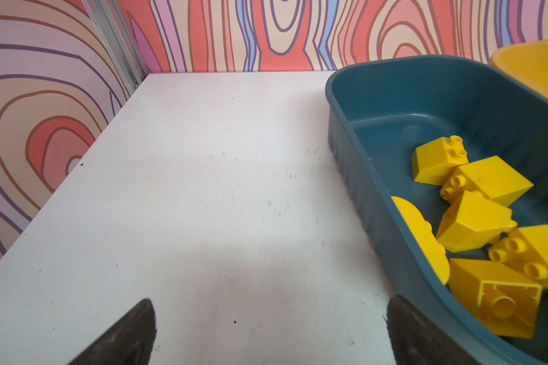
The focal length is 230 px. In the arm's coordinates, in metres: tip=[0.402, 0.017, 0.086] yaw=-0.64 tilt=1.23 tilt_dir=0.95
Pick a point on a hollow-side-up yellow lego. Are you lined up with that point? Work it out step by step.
Hollow-side-up yellow lego: at (497, 295)
Going straight down, the gripper lands at: (271, 353)
Error right in the picture ≈ 0.135 m
Error up in the picture ≈ 0.020 m
Picture right, in the arm's axes = (cos(yaw), sin(yaw)) = (cos(-0.64), sin(-0.64)) = (0.802, -0.597)
Picture up, in the arm's axes = (-sin(yaw), cos(yaw)) = (0.597, 0.802)
Move = error right * picture right + error up * picture up = 0.135 * (0.802, -0.597) + 0.020 * (0.597, 0.802) = (0.120, -0.065) m
New position = tip + move = (0.402, 0.017) + (0.120, -0.065) = (0.522, -0.048) m
Distance to move = sqrt(0.120^2 + (-0.065)^2) = 0.136 m
Lined up (within 0.02 m)? 0.136 >= 0.02, so no
